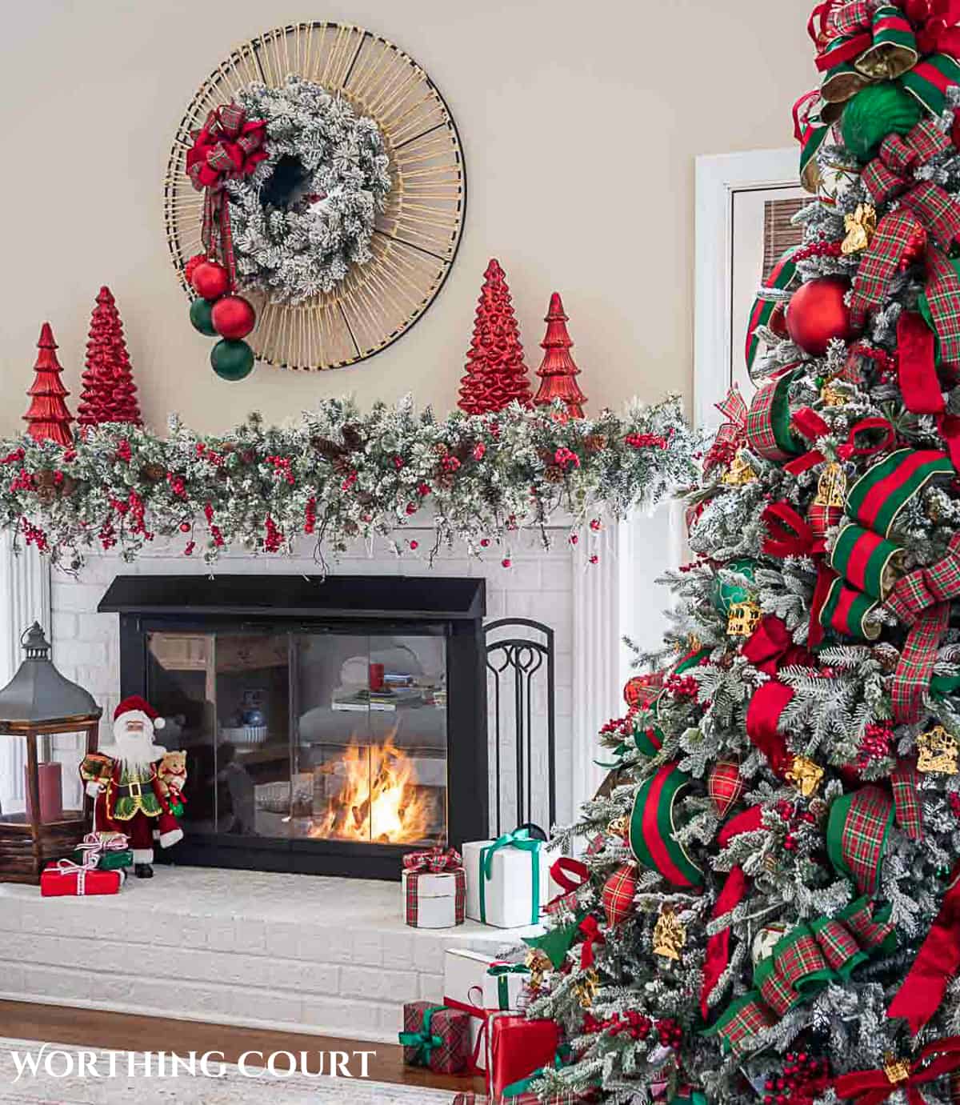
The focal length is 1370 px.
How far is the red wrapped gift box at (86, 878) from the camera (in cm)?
365.8
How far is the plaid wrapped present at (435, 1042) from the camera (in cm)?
310.9
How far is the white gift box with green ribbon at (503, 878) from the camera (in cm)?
337.9
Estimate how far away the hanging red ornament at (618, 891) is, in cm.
190.3
